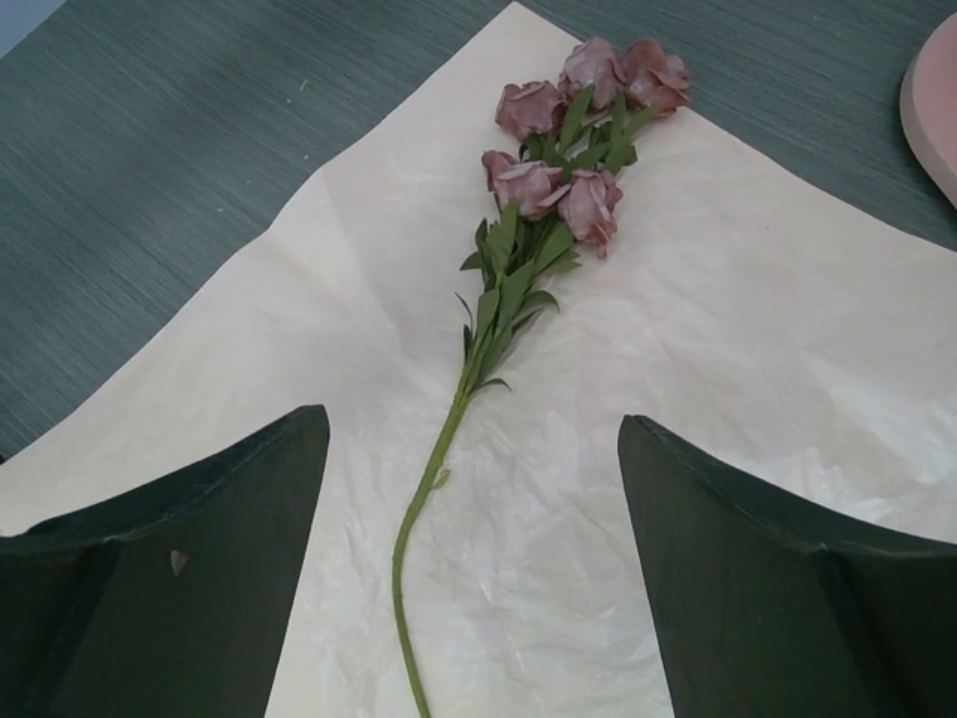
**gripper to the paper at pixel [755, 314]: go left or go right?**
right

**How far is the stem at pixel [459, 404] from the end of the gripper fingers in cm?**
approximately 19.9cm

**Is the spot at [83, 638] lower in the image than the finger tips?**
yes

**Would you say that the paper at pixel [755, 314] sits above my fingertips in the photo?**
yes

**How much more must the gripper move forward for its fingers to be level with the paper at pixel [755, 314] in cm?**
approximately 16.8cm

